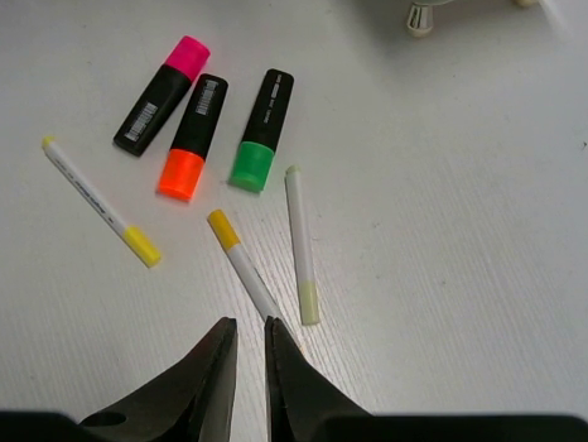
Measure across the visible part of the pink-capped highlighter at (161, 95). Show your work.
True span ≈ 2.6 cm
Opposite edges: (148, 86), (176, 106)
Span in the image = √((176 − 148)² + (106 − 86)²) = 34 px
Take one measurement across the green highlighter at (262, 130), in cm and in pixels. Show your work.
True span ≈ 2.6 cm
Opposite edges: (247, 125), (280, 136)
Span in the image = √((280 − 247)² + (136 − 125)²) = 35 px
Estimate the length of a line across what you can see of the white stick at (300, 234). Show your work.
True span ≈ 12.3 cm
Opposite edges: (293, 167), (311, 325)
Span in the image = √((311 − 293)² + (325 − 167)²) = 159 px
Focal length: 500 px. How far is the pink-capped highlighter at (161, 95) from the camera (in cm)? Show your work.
Depth = focal length × true span ÷ span in the image = 500 × 2.6 ÷ 34 = 38.2 cm
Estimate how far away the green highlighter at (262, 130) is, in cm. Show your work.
Depth = focal length × true span ÷ span in the image = 500 × 2.6 ÷ 35 = 37.1 cm
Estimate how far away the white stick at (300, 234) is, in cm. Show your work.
Depth = focal length × true span ÷ span in the image = 500 × 12.3 ÷ 159 = 38.7 cm
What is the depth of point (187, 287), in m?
0.354
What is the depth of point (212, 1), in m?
0.417
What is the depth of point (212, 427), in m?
0.096
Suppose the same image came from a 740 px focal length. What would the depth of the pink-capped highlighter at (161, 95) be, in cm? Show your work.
Depth = focal length × true span ÷ span in the image = 740 × 2.6 ÷ 34 = 56.6 cm
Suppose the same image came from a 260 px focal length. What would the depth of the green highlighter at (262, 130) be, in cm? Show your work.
Depth = focal length × true span ÷ span in the image = 260 × 2.6 ÷ 35 = 19.3 cm
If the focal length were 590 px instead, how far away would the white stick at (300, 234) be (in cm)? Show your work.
Depth = focal length × true span ÷ span in the image = 590 × 12.3 ÷ 159 = 45.6 cm
